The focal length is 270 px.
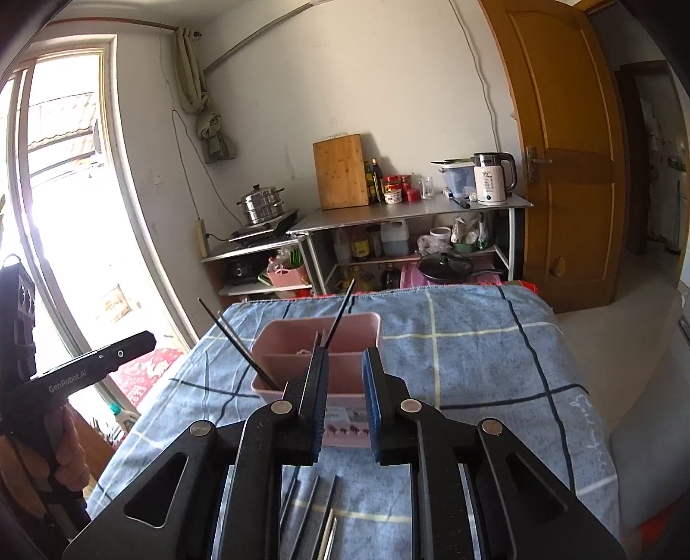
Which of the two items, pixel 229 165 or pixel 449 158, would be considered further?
pixel 229 165

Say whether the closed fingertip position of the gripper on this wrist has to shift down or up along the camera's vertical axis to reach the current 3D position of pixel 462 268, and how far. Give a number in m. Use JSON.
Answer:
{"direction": "up", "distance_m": 0.144}

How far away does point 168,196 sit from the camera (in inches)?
48.61

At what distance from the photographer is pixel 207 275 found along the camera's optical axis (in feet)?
5.075

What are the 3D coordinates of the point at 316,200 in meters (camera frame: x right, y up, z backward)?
(-0.176, 0.578, -1.668)

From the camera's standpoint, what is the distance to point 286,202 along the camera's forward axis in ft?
5.625

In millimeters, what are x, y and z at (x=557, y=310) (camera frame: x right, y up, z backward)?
(1327, -134, -1250)

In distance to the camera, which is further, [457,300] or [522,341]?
[457,300]

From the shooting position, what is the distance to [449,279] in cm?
124.0

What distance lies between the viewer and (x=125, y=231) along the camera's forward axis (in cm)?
113.0

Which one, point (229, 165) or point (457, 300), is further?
point (229, 165)

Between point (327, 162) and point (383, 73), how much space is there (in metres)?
0.679

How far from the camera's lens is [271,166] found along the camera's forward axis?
161.1cm

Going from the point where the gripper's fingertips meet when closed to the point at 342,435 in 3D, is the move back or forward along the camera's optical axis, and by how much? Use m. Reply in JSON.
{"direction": "forward", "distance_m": 0.162}

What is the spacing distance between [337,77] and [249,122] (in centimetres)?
66.1

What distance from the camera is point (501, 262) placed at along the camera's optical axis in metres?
1.290

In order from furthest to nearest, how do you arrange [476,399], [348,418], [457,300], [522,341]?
[457,300] → [522,341] → [476,399] → [348,418]

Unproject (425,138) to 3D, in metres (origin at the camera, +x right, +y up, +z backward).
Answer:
(0.478, 0.879, -1.321)

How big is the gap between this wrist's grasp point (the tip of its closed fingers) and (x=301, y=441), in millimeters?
64

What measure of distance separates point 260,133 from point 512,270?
5.696 feet

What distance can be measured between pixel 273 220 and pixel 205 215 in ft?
1.730

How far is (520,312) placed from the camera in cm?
42.3

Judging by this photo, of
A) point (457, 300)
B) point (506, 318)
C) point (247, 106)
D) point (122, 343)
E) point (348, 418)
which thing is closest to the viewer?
point (122, 343)

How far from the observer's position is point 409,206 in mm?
1274

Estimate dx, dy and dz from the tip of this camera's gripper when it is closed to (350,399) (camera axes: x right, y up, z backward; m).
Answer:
(0.006, -0.071, -0.115)

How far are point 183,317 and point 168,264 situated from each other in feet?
1.126

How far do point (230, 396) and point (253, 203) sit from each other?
4.088 ft
